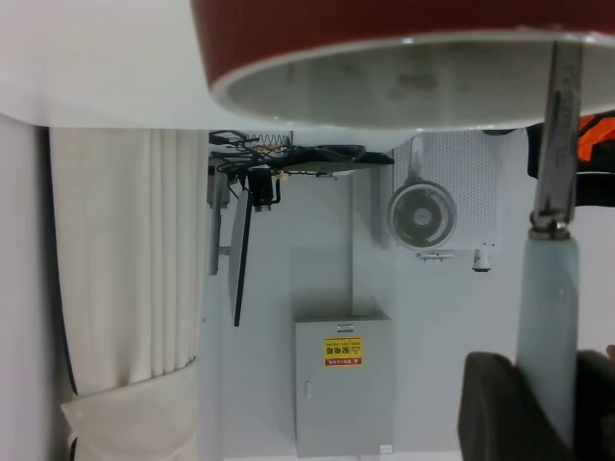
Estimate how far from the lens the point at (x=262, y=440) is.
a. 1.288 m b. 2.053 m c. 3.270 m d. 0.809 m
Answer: c
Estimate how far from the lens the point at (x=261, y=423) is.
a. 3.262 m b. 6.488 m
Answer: a
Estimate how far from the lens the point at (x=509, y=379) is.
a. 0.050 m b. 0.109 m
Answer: b
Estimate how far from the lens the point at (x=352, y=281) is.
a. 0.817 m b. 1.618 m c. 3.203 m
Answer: c
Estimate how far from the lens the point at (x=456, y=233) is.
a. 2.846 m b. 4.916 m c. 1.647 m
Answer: a
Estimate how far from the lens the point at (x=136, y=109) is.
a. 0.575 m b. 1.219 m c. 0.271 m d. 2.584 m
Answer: a
